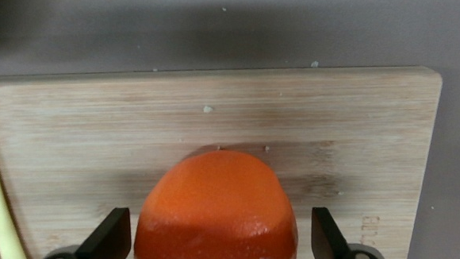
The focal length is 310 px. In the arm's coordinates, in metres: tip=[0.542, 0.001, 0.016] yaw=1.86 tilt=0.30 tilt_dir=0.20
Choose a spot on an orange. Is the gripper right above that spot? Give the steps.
Orange: pixel (216, 222)
Spot straight below the gripper: (224, 189)
Offset right in the image: about 0.002 m
Offset up in the image: about 0.033 m (as if seen from straight overhead; perspective puts the point's pixel below the landing spot)
Image right, in the arm's axes = (cos(yaw), sin(yaw)) = (cos(1.86), sin(1.86)) = (-0.285, 0.958)
Image up, in the arm's axes = (-sin(yaw), cos(yaw)) = (-0.958, -0.285)
Move = offset right * image right + offset up * image up = 0.002 * (-0.285, 0.958) + 0.033 * (-0.958, -0.285) = (-0.032, -0.007) m
Target = tip + move = (0.542, 0.001) + (-0.032, -0.007) = (0.510, -0.006) m
Distance to move = sqrt((-0.032)^2 + (-0.007)^2) = 0.033 m
Lined up (within 0.02 m)? 0.033 >= 0.02, so no
